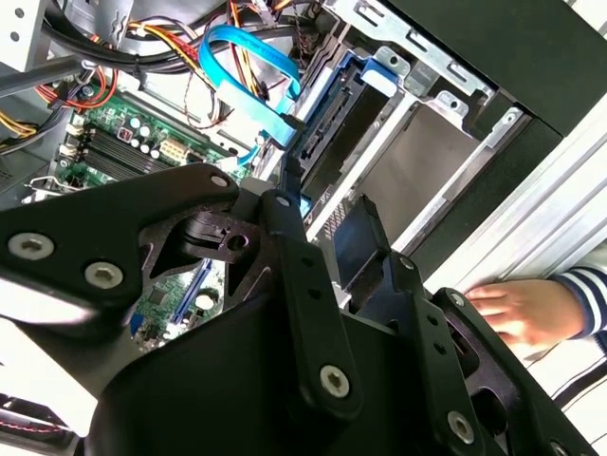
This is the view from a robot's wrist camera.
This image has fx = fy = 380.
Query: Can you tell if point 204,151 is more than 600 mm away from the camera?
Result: nope
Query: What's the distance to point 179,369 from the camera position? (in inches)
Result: The camera is 2.4 in from point 179,369.
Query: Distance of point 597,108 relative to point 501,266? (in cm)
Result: My estimate is 17.7 cm.
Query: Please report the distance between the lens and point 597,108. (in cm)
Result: About 33.1 cm.
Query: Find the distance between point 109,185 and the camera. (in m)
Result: It's 0.085 m away.
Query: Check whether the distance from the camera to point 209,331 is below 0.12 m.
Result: yep
